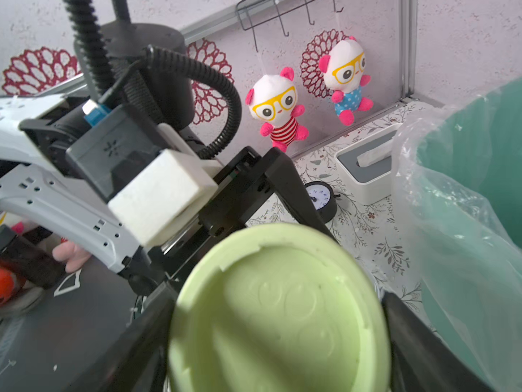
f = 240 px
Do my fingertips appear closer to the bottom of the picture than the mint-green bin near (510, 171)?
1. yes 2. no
1
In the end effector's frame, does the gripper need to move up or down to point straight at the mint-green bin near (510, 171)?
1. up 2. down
2
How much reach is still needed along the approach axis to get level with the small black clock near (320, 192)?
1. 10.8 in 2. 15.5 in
2
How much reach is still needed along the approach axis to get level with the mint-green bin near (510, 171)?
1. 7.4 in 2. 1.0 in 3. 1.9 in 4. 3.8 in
1
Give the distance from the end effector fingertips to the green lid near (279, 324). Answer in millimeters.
14 mm
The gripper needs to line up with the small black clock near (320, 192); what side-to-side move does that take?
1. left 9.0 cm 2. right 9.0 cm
2
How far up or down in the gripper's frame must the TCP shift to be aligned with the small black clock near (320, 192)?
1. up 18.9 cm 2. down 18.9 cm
2
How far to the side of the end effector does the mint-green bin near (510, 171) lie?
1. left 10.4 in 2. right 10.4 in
2
